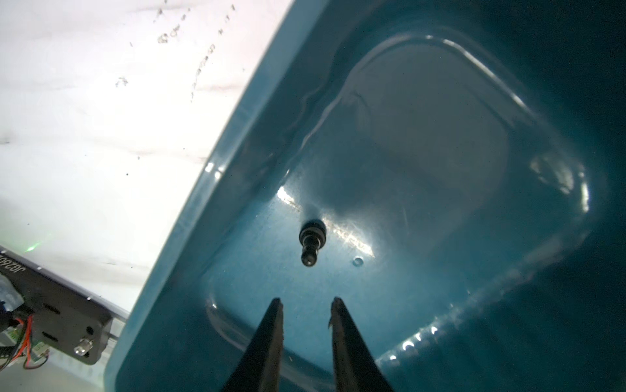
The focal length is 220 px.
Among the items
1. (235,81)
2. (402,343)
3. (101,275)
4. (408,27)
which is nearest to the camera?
(408,27)

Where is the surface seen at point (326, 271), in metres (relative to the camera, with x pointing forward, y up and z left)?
(0.138, -0.051, -0.013)

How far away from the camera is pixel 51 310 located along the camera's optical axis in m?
0.184

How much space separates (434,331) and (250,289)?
123 millimetres

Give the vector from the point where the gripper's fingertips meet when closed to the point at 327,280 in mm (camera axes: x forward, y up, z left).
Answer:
(46, -6, -15)

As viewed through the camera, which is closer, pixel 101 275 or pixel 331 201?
pixel 331 201

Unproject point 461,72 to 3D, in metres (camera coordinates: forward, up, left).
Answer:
(0.092, 0.045, -0.066)

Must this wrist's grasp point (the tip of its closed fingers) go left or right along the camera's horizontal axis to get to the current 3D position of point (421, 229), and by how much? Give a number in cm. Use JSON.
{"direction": "right", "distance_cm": 6.4}

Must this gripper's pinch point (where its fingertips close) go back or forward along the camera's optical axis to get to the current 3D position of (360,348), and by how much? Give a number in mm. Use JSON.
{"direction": "back", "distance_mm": 29}

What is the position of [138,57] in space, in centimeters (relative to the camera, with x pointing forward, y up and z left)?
(11.1, 6.1, 8.5)

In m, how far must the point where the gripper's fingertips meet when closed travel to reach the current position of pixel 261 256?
0.054

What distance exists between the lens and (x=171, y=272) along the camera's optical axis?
6.9 centimetres

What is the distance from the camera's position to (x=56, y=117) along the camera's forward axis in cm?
13.0

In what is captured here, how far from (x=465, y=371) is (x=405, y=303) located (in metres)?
0.039

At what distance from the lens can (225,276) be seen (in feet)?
0.491

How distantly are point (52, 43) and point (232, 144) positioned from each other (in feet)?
0.478

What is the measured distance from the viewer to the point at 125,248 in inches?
6.28

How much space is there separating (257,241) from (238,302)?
5.3 cm

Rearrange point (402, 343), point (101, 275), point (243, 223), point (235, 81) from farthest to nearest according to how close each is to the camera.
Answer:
1. point (101, 275)
2. point (402, 343)
3. point (243, 223)
4. point (235, 81)

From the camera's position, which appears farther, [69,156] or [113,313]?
[113,313]

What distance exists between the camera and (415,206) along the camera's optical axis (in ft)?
0.381

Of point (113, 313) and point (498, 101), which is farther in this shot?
point (113, 313)

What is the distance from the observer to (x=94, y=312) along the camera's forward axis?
183mm

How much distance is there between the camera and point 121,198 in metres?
0.144

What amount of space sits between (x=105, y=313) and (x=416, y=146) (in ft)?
0.875

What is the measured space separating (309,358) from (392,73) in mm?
188

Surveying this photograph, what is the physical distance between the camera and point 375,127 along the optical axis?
0.105 m
